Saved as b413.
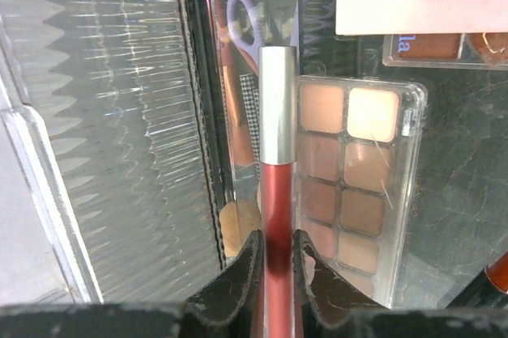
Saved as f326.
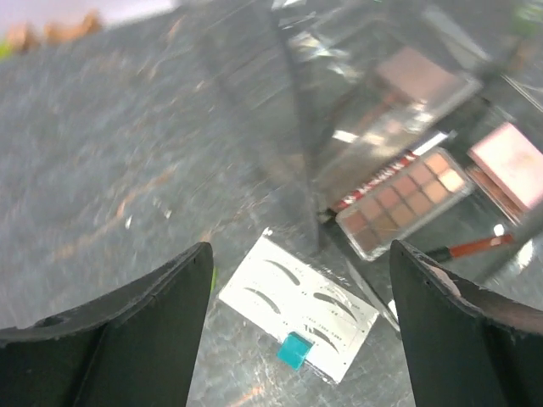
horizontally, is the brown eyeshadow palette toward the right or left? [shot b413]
right

